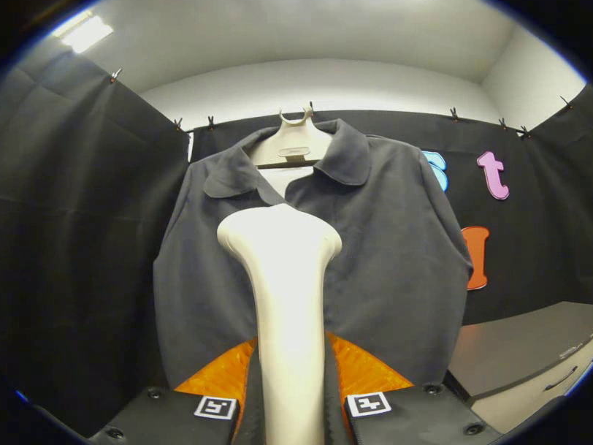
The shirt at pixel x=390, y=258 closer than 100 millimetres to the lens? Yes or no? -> No
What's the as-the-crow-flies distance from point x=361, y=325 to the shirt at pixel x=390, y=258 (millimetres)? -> Estimated: 104 millimetres.
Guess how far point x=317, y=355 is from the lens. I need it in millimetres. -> Roughly 102 millimetres.
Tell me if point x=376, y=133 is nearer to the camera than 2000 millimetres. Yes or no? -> Yes
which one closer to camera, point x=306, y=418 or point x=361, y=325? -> Point x=306, y=418 is nearer.
